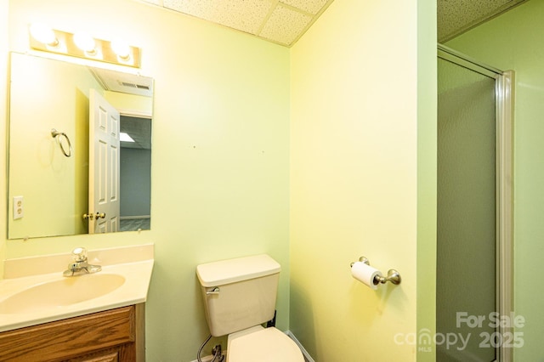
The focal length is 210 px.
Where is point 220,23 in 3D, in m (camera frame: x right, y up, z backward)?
(-0.35, 1.08, -1.43)

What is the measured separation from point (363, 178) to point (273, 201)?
0.75 meters

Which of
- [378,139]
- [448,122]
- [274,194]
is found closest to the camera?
[378,139]

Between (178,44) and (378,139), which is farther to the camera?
(178,44)

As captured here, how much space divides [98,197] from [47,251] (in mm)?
352

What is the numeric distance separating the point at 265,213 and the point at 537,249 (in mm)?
1671

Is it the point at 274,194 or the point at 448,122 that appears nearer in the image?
the point at 448,122

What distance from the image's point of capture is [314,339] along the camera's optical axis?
1414mm

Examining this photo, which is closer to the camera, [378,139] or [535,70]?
[378,139]

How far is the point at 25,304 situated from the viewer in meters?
0.95

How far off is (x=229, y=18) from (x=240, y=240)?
151 cm

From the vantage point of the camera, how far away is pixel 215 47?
4.76ft

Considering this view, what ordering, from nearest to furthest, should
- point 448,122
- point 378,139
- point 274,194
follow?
point 378,139, point 448,122, point 274,194

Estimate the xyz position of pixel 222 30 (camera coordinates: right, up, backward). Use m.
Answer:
(-0.35, 1.06, -1.47)

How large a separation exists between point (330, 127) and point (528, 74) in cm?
120

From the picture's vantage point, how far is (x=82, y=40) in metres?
1.16

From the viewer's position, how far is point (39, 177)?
1.11 meters

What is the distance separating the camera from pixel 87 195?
119 cm

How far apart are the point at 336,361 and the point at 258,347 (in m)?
0.49

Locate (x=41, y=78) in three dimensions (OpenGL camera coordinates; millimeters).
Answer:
(-1219, 541, -1104)

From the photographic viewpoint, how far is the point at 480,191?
1.31 m

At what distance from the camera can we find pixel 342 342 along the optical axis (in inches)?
46.8

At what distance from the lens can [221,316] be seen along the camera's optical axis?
1243 millimetres
